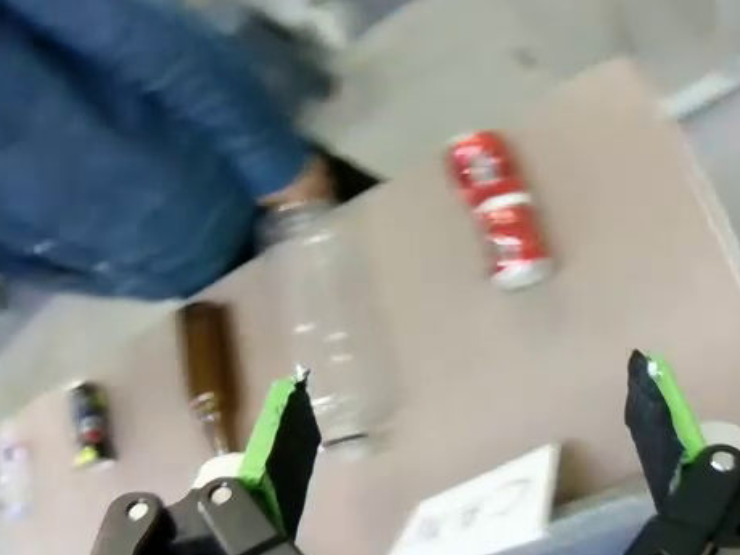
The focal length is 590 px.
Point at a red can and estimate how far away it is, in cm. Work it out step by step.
Pixel: (497, 208)
Endpoints: (502, 194), (525, 285)
Size in the image = √((525 − 502)² + (285 − 194)²) = 94 px
Real size ≈ 7.3 cm
Distance = focal length × real size ÷ size in the image = 590 × 7.3 ÷ 94 = 45.8 cm
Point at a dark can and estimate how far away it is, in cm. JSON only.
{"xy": [86, 422], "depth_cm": 64.6}
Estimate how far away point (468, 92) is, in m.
1.60
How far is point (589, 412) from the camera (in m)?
0.43
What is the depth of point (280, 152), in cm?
65.2
